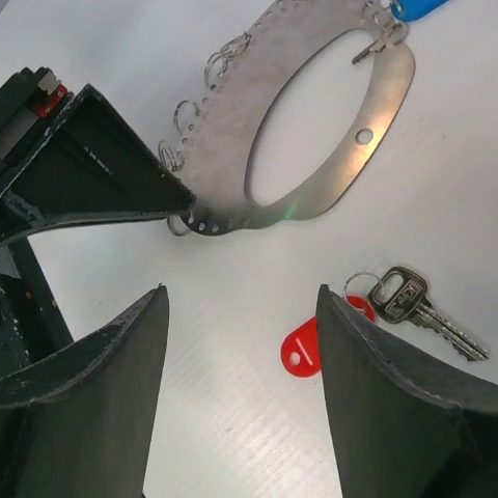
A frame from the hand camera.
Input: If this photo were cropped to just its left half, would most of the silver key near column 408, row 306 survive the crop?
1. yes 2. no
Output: 2.
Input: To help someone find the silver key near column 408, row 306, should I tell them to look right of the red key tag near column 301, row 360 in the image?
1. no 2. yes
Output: 2.
